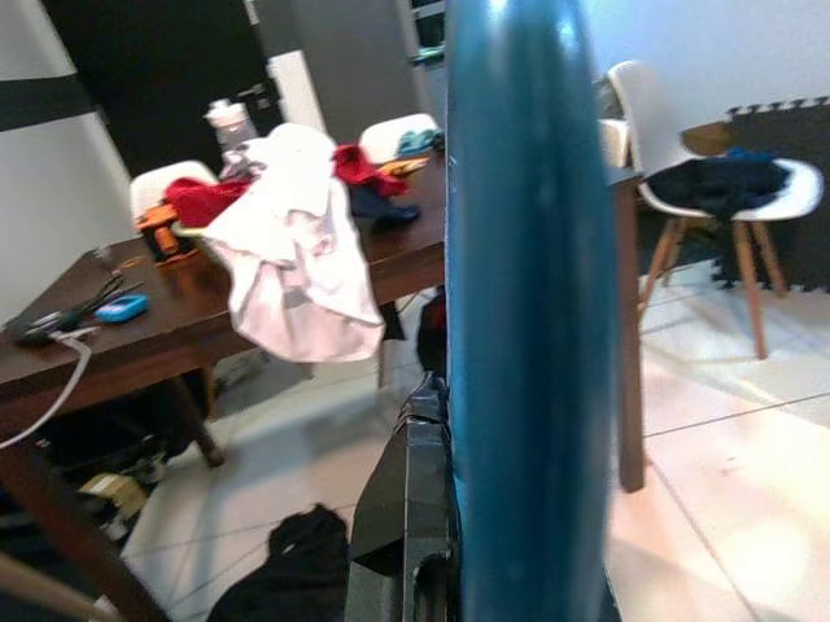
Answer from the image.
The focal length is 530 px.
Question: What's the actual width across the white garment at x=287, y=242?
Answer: Around 18.4 cm across.

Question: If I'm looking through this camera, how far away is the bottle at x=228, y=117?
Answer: Estimated at 109.7 cm.

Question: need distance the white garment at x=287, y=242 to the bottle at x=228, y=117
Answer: I get 54.8 cm.

